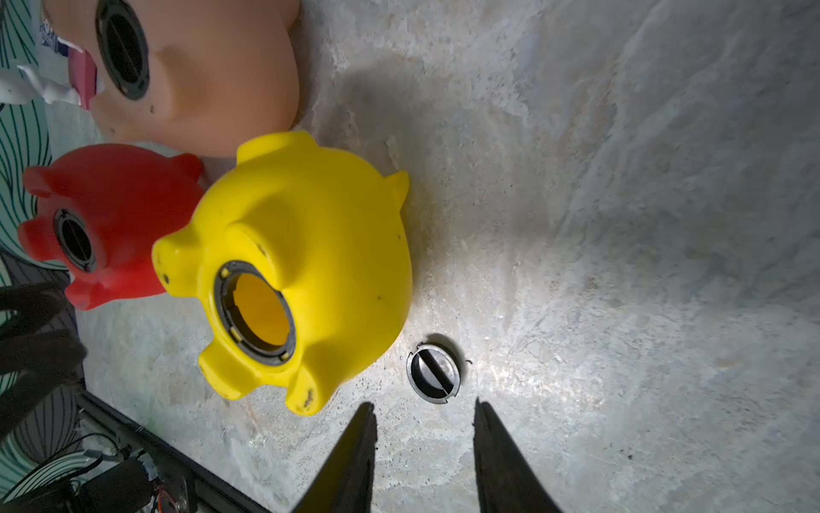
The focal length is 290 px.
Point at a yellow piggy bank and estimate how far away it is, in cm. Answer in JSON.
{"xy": [288, 253], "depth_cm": 10.2}
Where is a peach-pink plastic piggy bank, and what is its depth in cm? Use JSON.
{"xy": [194, 61], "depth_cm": 13.8}
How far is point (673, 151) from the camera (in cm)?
12.8
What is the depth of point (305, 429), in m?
0.254
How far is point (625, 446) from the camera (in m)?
0.148
